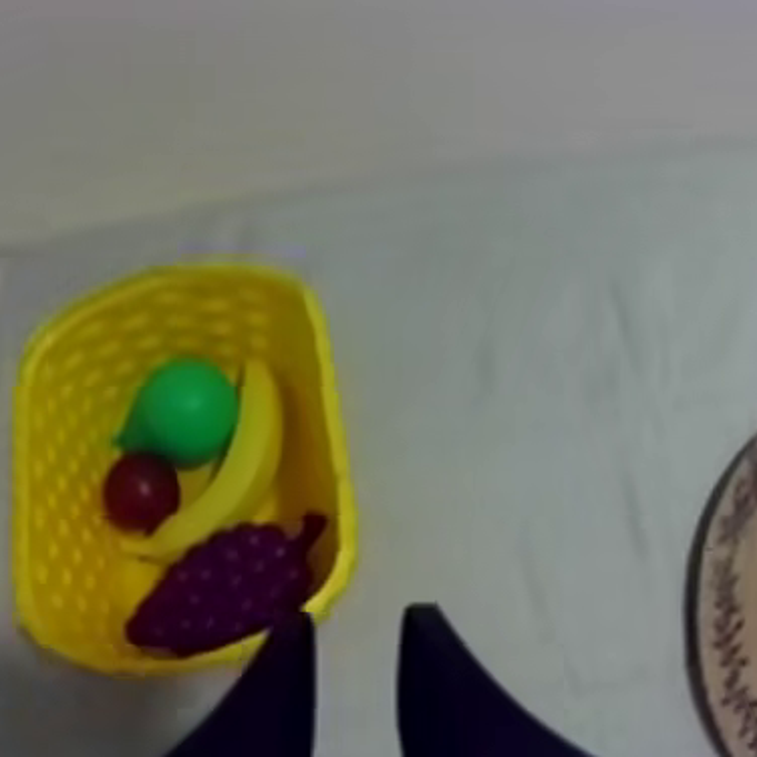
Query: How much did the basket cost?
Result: I can't tell the basket's price from a photo.
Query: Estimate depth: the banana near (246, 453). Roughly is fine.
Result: ~48 cm.
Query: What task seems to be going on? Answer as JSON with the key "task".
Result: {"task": "moving toy fruit into or out of a basket"}
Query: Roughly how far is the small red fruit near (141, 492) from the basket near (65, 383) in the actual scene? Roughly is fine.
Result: ~8 cm.
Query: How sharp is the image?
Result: Soft and slightly blurry
